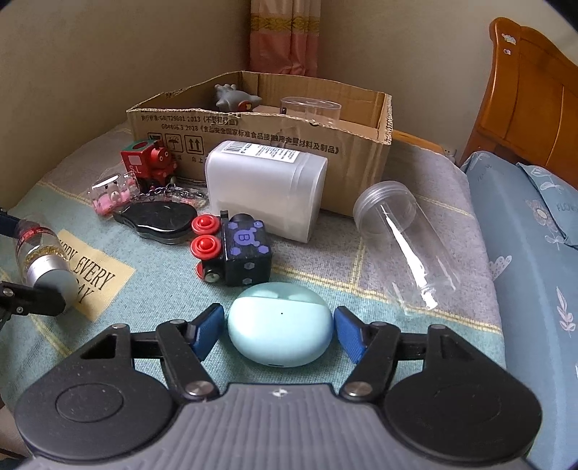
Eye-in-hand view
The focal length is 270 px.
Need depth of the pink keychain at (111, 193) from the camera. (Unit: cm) around 21.5 cm
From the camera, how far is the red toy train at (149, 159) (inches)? around 8.6 in
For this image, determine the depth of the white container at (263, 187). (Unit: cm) around 18.0 cm
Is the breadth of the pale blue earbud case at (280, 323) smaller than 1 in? no
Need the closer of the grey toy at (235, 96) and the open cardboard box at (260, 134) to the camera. the open cardboard box
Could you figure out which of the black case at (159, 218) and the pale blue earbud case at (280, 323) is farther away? the black case
